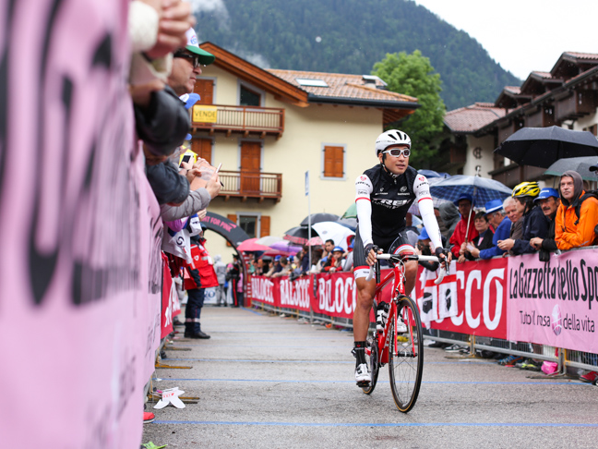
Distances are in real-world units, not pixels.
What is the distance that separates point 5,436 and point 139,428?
1.72 meters

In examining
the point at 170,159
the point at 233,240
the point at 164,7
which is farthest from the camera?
the point at 233,240

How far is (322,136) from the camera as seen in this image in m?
42.2

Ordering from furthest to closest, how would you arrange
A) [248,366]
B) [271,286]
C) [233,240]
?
[233,240], [271,286], [248,366]

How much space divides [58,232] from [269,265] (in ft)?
111

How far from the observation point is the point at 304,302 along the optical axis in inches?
810

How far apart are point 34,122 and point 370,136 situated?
4201cm

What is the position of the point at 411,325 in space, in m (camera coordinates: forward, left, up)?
(5.40, -0.85, -0.76)

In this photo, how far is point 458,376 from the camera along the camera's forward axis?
7.58 meters

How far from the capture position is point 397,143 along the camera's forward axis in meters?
6.13

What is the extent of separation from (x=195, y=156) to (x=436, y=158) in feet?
174

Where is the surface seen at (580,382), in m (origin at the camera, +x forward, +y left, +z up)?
(7.26, -2.85, -1.59)

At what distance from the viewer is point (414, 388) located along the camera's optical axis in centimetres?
518

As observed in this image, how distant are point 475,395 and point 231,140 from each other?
36.1m

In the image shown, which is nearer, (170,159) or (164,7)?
(164,7)

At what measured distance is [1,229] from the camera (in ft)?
3.39

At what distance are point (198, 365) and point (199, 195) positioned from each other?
459 cm

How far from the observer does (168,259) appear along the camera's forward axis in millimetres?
6940

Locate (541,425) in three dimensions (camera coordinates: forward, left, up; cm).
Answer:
(491, -166, -138)

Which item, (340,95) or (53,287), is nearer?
(53,287)

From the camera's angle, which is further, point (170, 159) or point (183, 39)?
point (170, 159)

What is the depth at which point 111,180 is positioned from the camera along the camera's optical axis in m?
1.73

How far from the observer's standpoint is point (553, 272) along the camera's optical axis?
26.2 feet
